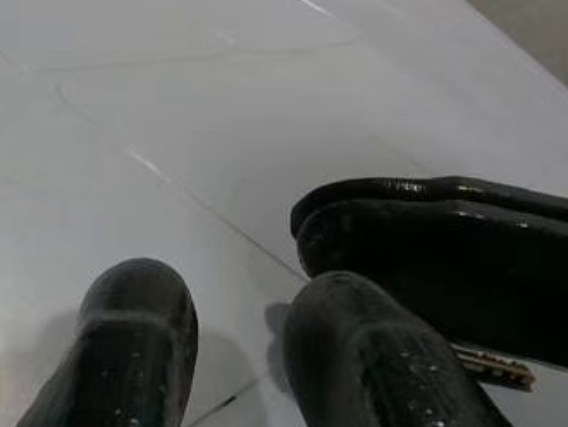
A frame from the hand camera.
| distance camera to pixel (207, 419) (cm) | 11.7 |
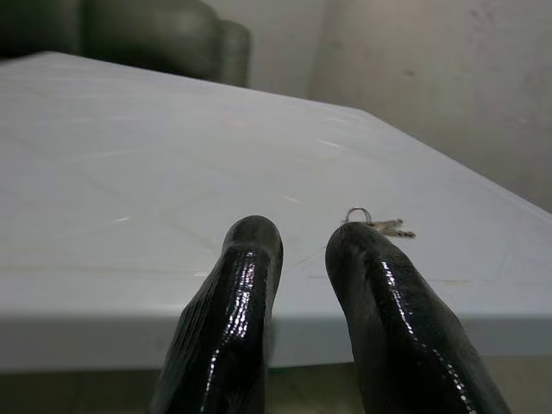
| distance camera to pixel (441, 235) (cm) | 33.6 |
